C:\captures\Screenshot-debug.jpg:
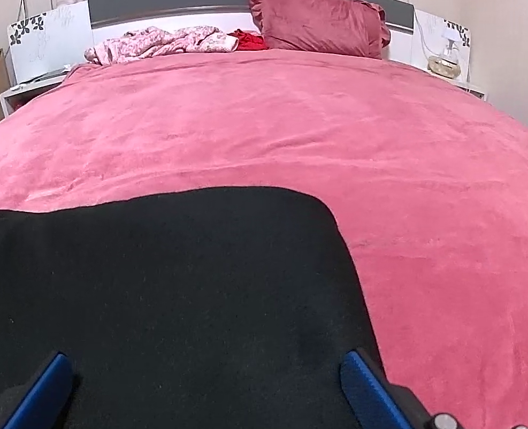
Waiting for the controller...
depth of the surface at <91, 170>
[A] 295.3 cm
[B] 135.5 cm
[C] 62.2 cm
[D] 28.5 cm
D
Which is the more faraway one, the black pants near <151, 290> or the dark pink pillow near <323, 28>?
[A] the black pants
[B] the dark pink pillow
B
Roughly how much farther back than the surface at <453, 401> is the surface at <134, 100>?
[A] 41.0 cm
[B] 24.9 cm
A
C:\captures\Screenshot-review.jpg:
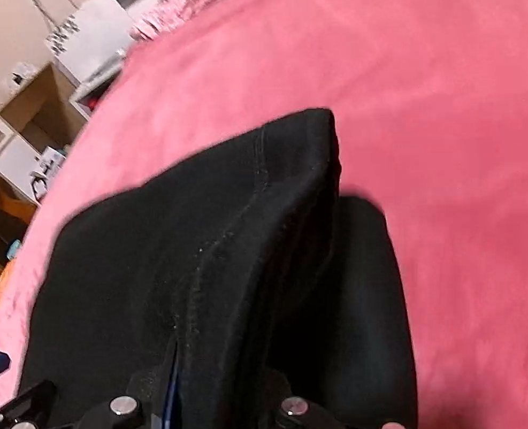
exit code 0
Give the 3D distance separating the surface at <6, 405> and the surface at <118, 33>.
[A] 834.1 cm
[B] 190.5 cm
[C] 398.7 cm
B
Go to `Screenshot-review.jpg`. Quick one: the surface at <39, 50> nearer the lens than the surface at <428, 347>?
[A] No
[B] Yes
A
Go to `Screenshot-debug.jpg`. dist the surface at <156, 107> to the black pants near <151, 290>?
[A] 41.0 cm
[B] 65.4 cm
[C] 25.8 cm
A
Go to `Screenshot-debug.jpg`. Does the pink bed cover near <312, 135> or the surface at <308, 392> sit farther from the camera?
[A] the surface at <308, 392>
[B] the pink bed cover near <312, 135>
B
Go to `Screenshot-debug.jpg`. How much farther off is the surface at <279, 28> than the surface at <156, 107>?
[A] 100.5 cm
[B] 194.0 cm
A
